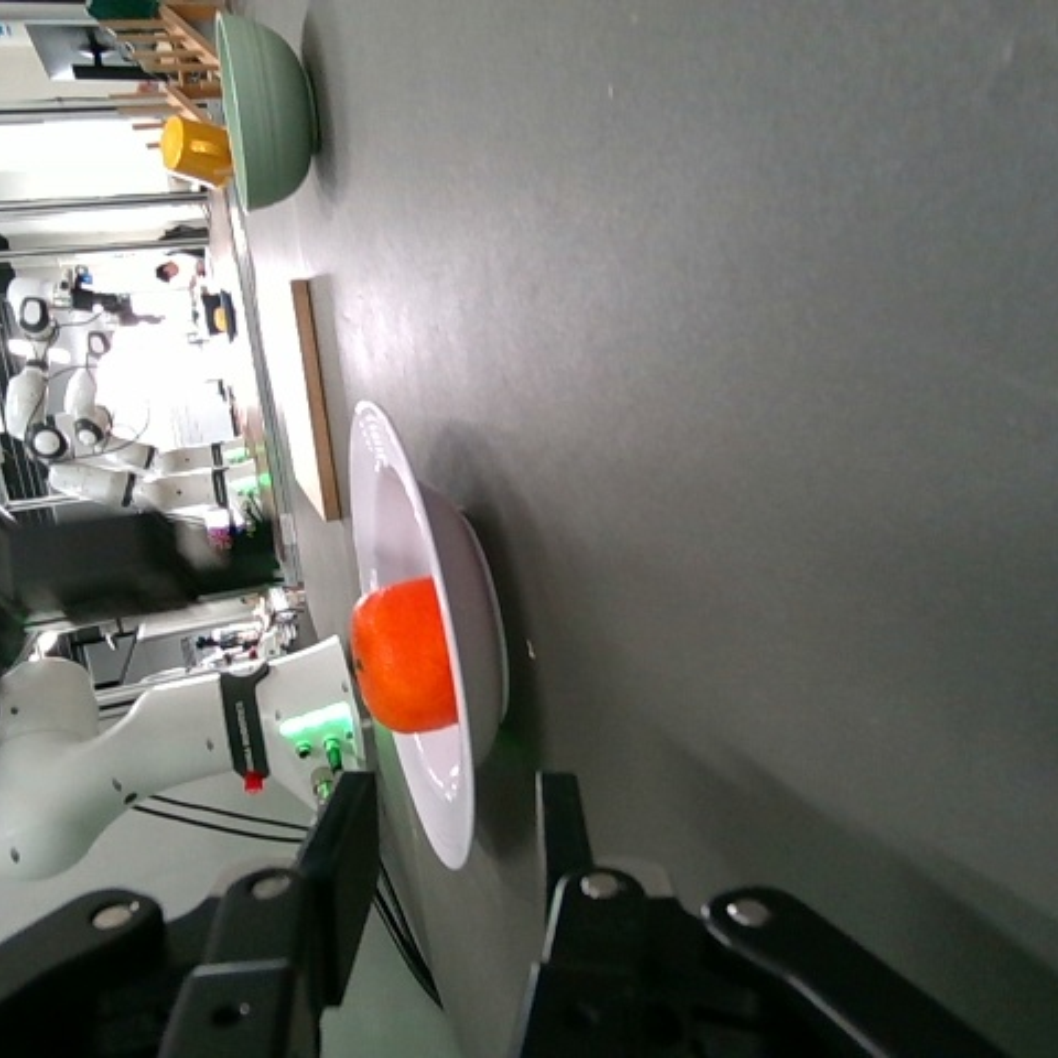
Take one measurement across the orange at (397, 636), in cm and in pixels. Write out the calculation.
Physical size ≈ 6.3 cm
Edges: (388, 586), (414, 729)
Size in the image = √((414 - 388)² + (729 - 586)²) = 145 px
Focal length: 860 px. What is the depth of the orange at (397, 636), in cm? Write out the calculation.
Distance from the camera = focal length · physical size / size in the image = 860 · 6.3 / 145 = 37.4 cm
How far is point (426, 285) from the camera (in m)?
0.393
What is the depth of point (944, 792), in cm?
13.6
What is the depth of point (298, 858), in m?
0.129
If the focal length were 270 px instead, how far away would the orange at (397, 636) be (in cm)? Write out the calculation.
Distance from the camera = focal length · physical size / size in the image = 270 · 6.3 / 145 = 11.7 cm
